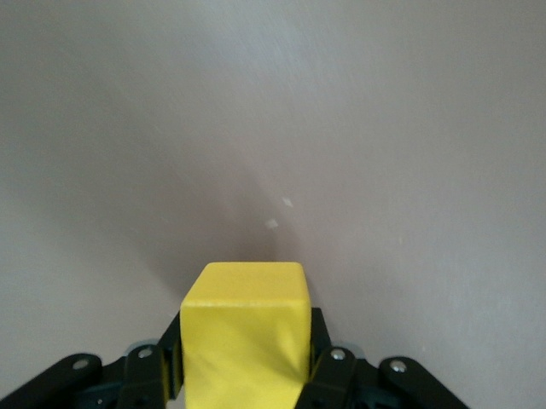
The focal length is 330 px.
Tell me the distance from the viewpoint to pixel column 21, row 319.
=> 215 mm
How far are pixel column 519, row 196 and pixel column 316, row 211 from each other?
=> 112 mm
For this image, determine the depth of pixel column 143, row 40.
=> 188 mm
Calculate the distance from pixel column 106, row 256 to pixel column 85, row 43.
=> 127 mm
Guess how far pixel column 85, row 43 is from the lens.
=> 191 mm
Estimate how far from the lens pixel column 106, row 256 is.
=> 205 mm
